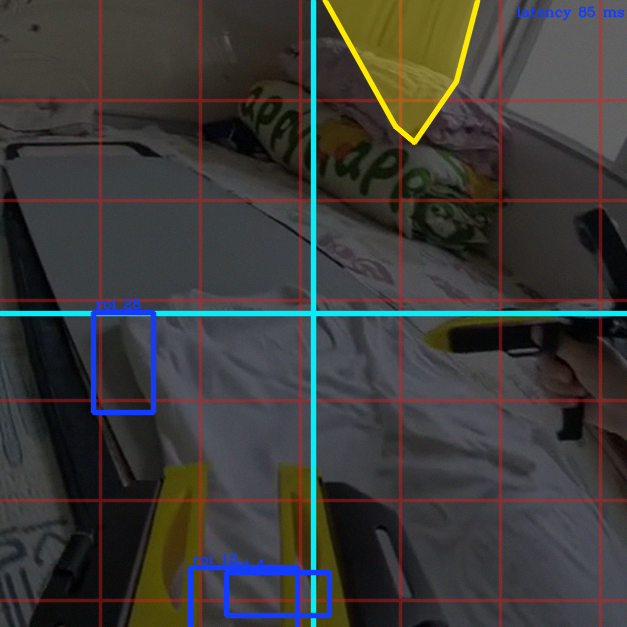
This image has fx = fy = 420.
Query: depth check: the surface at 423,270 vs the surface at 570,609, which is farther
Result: the surface at 423,270
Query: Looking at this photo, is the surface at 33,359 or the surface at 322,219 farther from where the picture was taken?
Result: the surface at 322,219
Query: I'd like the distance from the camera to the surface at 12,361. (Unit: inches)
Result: 14.1in
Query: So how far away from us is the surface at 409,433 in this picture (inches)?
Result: 18.2in
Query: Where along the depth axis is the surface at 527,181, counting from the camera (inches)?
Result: 70.5in
